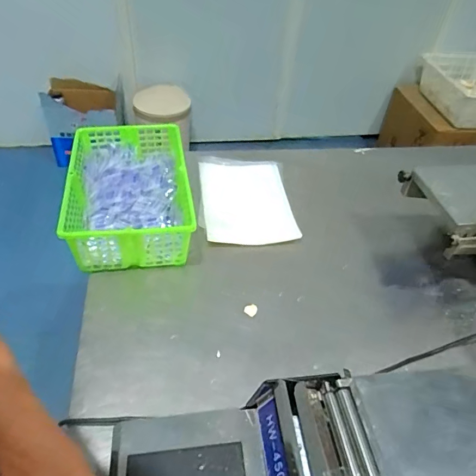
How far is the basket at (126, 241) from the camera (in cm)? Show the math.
Opposite edges: (126, 125), (126, 268)
True size ≈ 27.7 cm
Size in pixels = 268 - 125 = 143 px
Focal length ≈ 400 px
Depth = focal length * true size / size in pixels = 400 * 27.7 / 143 = 77.5 cm
